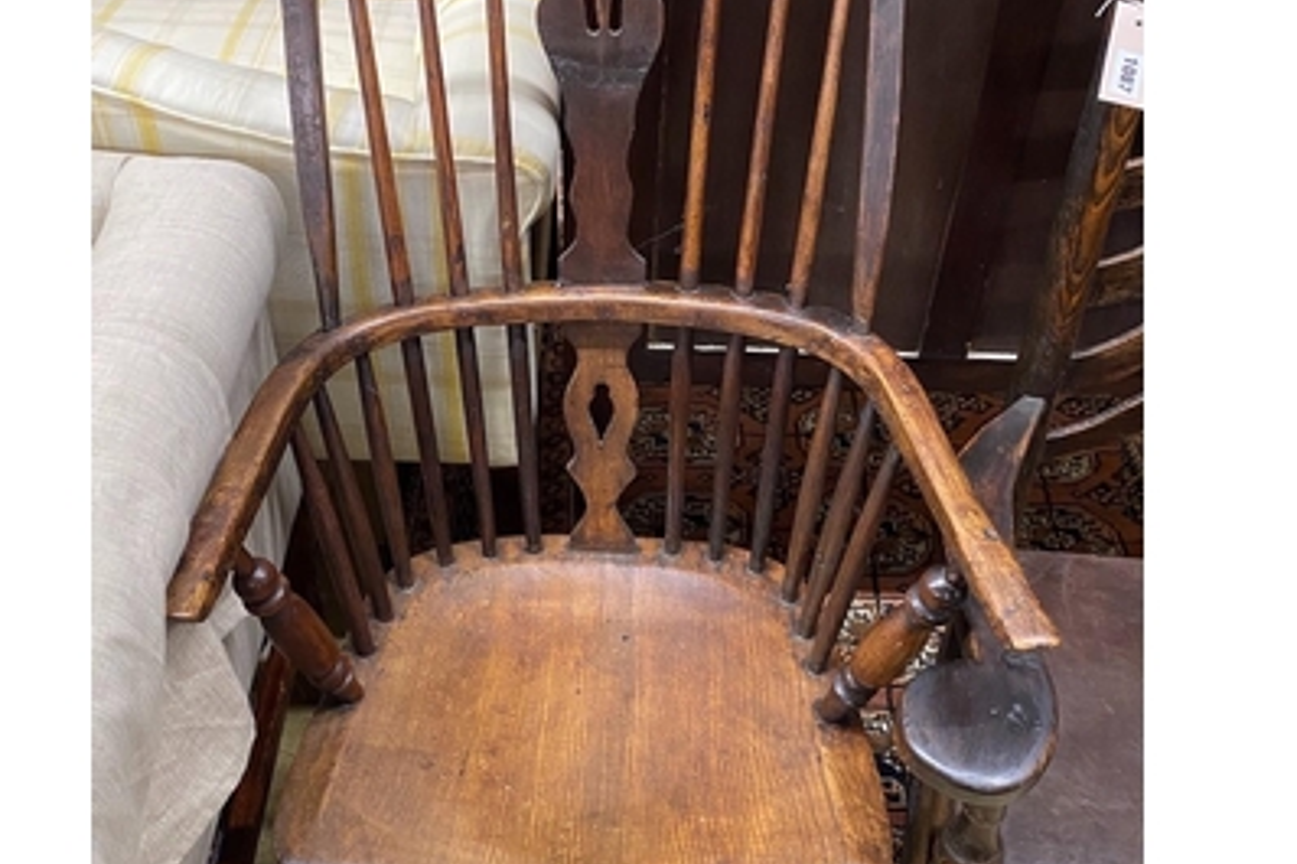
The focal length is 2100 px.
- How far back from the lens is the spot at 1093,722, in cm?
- 166.7 cm.
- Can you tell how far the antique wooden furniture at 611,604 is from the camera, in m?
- 1.716 m.
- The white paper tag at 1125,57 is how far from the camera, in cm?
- 150.3 cm.
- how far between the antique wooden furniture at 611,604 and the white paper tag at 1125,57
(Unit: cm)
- 58.8 cm.
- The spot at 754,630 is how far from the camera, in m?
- 1.692 m.
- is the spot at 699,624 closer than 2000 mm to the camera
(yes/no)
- Yes.
